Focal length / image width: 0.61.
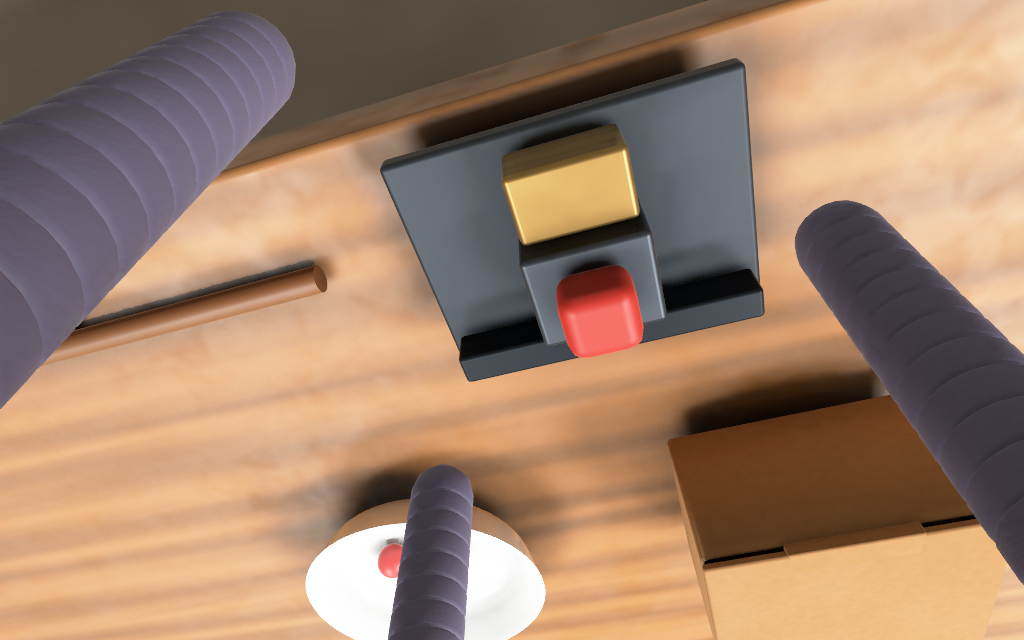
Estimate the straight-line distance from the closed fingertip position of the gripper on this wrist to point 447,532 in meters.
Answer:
0.063

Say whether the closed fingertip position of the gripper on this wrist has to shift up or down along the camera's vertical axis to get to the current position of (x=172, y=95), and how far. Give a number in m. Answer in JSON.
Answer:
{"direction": "up", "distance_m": 0.018}

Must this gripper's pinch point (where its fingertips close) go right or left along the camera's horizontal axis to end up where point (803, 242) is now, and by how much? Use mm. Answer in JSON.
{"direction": "right", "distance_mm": 56}

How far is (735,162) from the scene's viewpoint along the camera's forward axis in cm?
29.4

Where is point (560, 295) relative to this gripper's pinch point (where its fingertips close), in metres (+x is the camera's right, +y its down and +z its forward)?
(0.020, -0.002, 0.128)

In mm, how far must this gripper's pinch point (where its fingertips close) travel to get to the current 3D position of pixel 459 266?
189

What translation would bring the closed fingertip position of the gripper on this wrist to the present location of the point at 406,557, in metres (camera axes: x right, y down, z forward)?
(-0.026, 0.065, 0.010)

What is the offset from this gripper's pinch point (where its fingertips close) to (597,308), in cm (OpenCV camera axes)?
(3.5, 0.4, 11.9)

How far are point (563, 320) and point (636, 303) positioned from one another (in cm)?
3.1

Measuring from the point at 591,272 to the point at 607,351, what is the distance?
3.5cm

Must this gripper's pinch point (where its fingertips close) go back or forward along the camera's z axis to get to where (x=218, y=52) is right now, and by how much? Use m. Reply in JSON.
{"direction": "back", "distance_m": 0.055}

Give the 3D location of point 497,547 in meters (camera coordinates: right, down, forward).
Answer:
(-0.012, 0.183, 0.507)

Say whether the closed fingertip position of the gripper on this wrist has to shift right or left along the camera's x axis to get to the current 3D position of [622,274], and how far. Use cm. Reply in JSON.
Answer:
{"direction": "right", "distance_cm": 4.6}

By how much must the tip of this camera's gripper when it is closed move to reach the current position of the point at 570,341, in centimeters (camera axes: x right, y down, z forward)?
(2.5, 1.8, 13.2)

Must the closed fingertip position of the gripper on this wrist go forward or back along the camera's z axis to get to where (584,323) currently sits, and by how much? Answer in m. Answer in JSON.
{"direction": "forward", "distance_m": 0.122}

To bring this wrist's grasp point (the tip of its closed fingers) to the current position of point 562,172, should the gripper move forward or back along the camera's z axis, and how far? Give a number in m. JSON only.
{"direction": "forward", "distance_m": 0.124}

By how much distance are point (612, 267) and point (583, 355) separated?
0.132ft

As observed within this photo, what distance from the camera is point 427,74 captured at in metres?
1.052

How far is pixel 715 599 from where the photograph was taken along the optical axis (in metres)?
0.360

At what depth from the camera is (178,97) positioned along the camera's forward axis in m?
0.073
